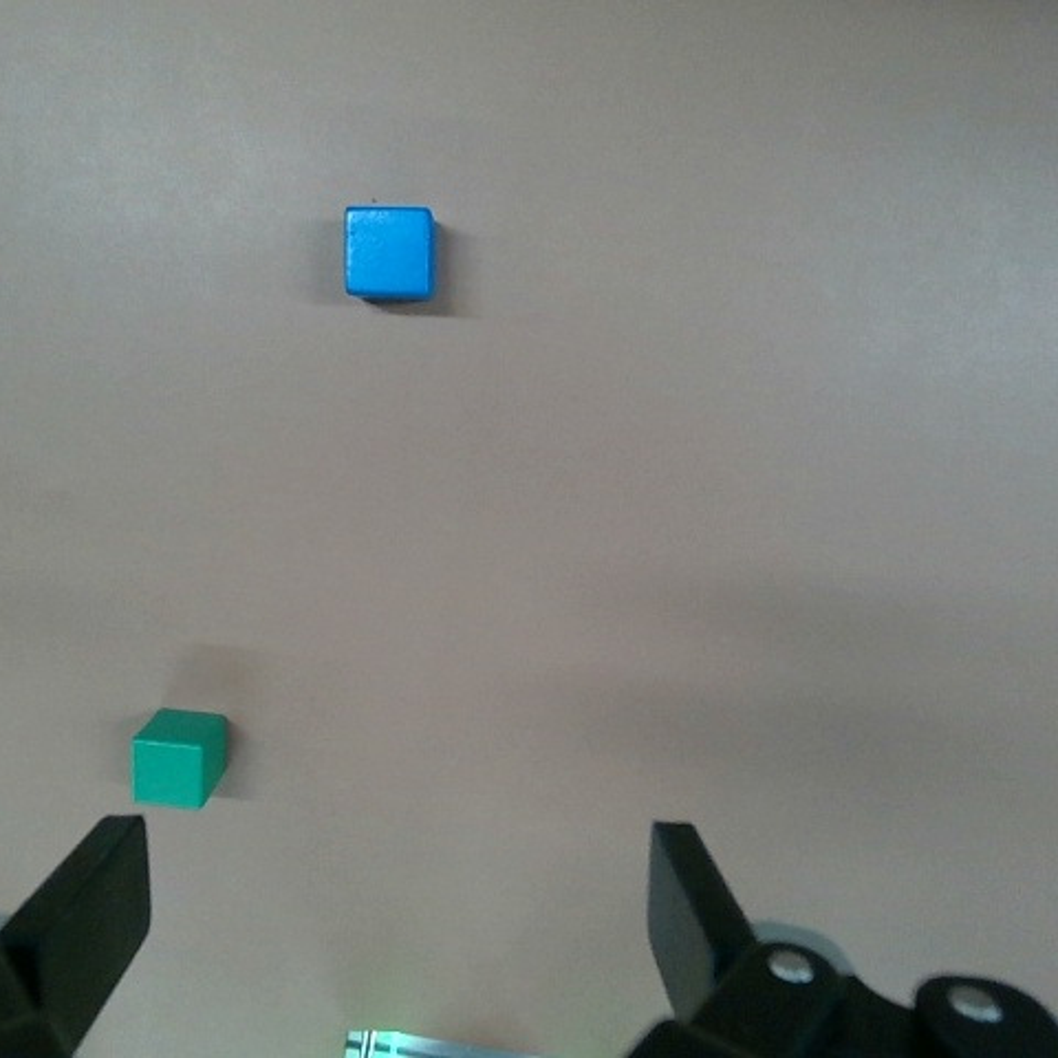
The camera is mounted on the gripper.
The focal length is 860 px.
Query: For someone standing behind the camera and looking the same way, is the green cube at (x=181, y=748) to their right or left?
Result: left
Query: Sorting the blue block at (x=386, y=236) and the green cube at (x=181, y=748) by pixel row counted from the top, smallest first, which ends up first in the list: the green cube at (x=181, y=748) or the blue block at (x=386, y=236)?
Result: the blue block
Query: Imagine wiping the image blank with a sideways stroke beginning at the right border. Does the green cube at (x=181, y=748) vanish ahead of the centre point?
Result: no
